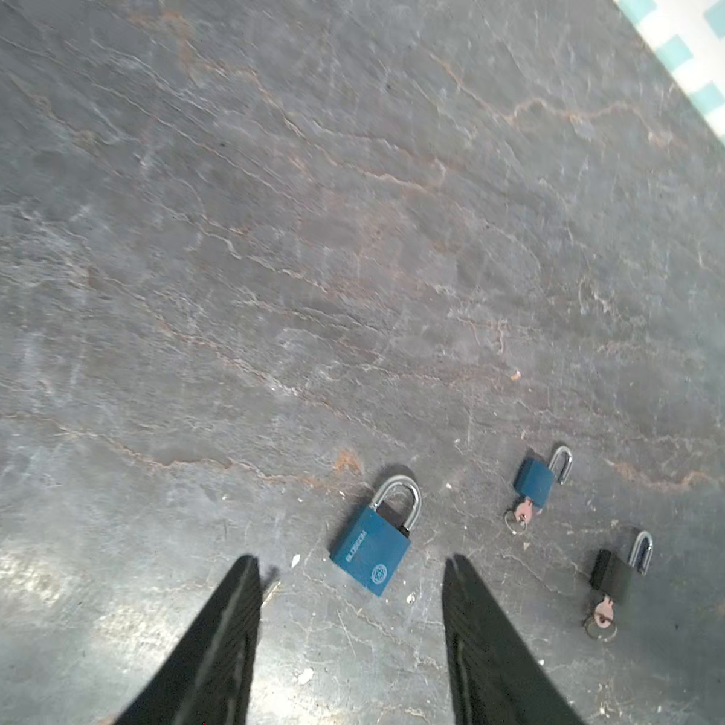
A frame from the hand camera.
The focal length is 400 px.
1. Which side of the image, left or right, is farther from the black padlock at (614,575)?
left
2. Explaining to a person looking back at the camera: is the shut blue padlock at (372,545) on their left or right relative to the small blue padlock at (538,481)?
right
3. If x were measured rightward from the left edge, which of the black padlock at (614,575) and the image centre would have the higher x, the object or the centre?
the object
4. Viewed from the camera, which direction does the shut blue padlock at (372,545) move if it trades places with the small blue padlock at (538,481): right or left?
right
